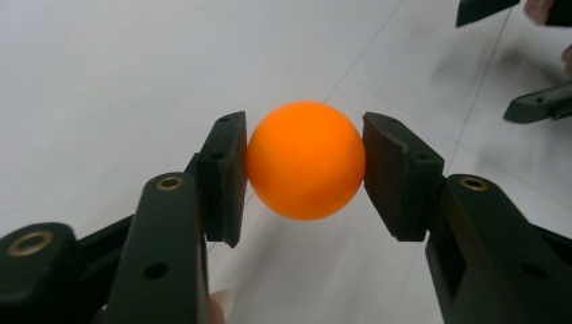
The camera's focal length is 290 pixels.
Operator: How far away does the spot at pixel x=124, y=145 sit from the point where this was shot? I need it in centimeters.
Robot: The depth is 16.0 cm.
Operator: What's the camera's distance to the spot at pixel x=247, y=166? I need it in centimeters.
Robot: Close to 10.3 cm.
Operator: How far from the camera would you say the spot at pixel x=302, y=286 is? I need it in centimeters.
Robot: Roughly 14.2 cm.
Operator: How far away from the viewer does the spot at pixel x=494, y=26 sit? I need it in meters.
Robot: It's about 0.281 m away.
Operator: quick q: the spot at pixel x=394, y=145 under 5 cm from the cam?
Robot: No
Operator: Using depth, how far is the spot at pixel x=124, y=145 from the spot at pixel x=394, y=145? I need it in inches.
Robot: 5.6 in or so.
